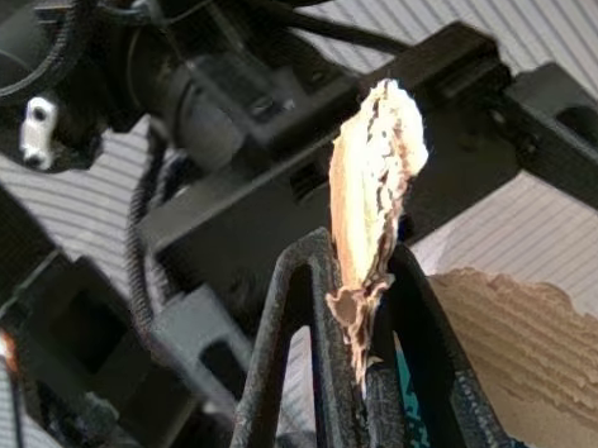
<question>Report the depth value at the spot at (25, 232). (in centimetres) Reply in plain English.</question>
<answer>The camera is separated from the spot at (25, 232) by 42.6 centimeters.</answer>
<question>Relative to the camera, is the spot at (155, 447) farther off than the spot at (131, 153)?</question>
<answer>no</answer>
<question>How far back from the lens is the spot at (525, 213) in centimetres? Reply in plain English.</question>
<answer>The spot at (525, 213) sits 67.0 centimeters from the camera.</answer>
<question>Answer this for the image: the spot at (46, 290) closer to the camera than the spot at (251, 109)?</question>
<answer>no</answer>
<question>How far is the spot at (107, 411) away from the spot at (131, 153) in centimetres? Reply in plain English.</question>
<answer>Measured point to point, the spot at (107, 411) and the spot at (131, 153) are 24.8 centimeters apart.</answer>
